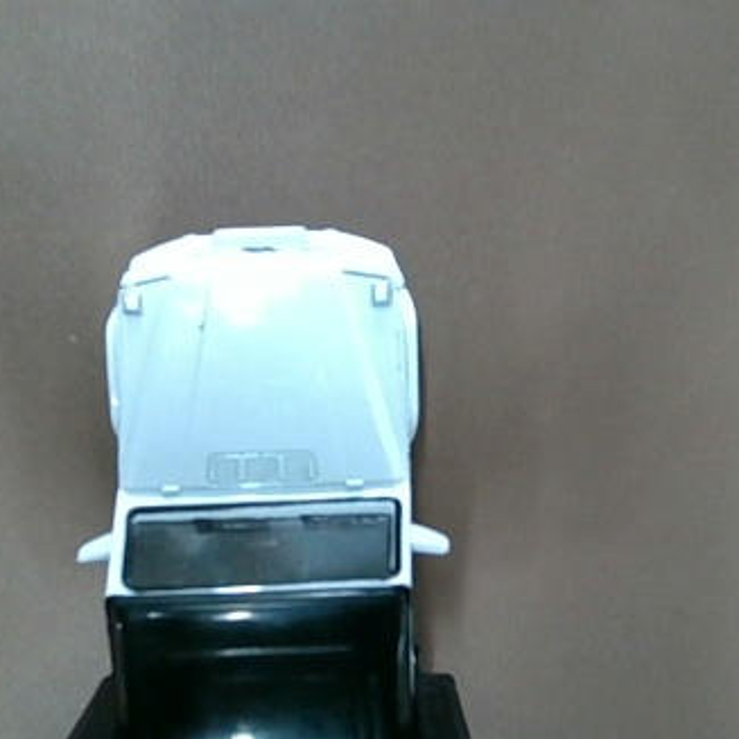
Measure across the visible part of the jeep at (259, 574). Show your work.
Real size: about 4.4 cm
Edges: (107, 574), (412, 574)
Apparent size = 412 - 107 = 305 px
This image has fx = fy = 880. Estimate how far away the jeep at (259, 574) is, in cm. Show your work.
Depth = focal length * real size / apparent size = 880 * 4.4 / 305 = 12.7 cm
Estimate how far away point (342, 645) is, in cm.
12.5
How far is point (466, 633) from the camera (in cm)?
17.7
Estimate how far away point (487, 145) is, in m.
0.163
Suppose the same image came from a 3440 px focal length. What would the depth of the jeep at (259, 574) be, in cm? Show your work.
Depth = focal length * real size / apparent size = 3440 * 4.4 / 305 = 49.6 cm
